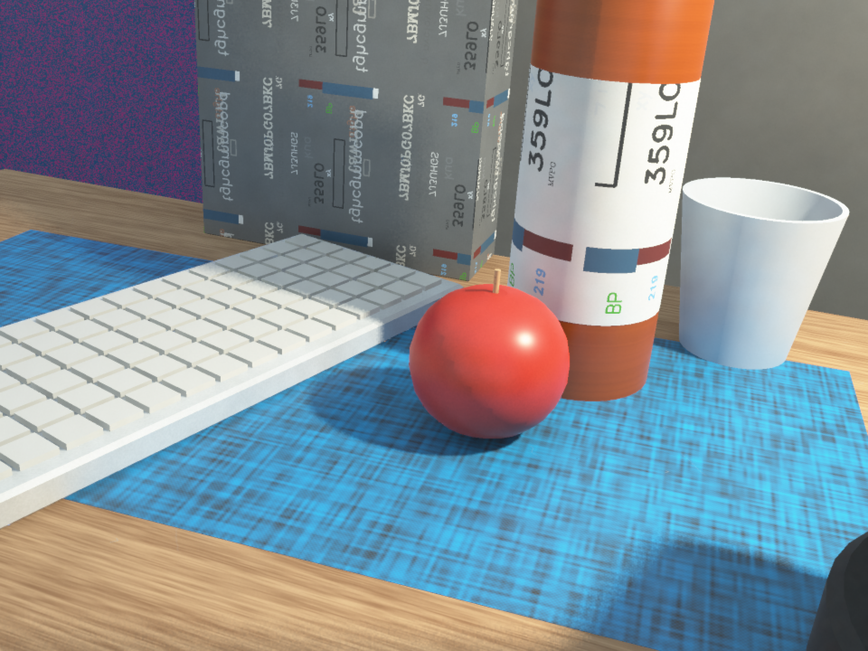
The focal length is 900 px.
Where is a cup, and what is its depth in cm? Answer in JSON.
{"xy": [750, 267], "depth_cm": 44.8}
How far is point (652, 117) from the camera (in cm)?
38.0
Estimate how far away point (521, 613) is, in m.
0.30
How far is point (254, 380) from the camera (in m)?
0.40
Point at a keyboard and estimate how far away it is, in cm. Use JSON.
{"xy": [184, 357], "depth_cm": 41.2}
